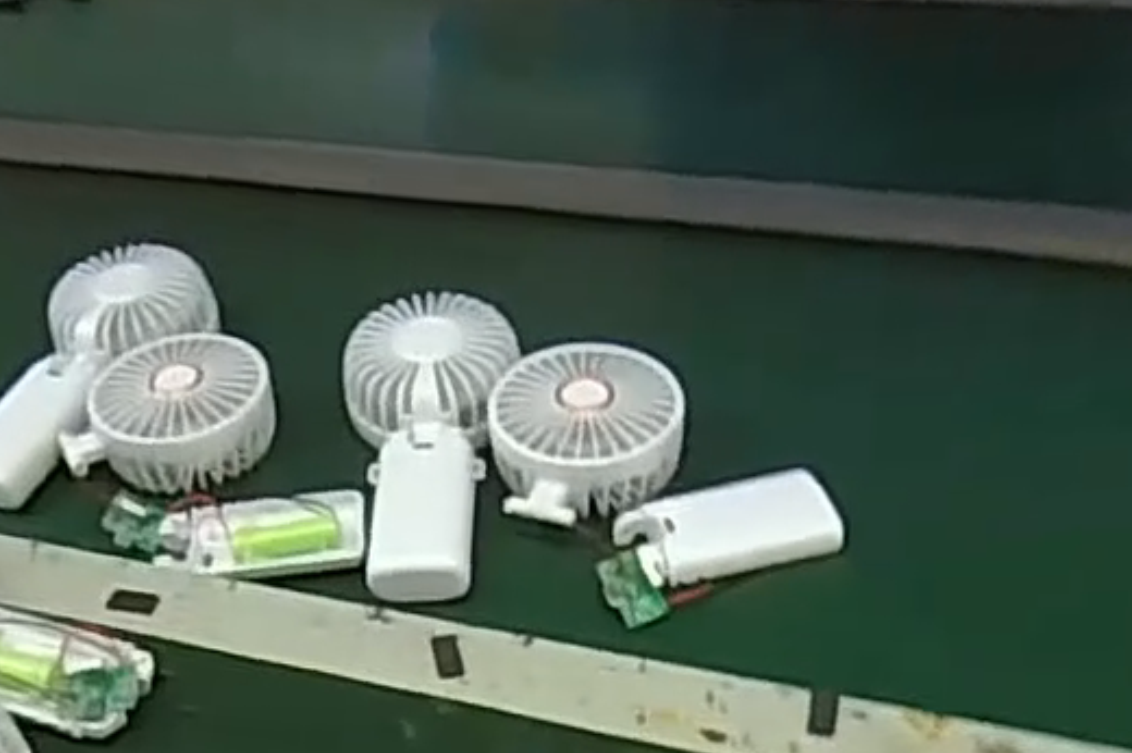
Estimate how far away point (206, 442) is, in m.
0.64
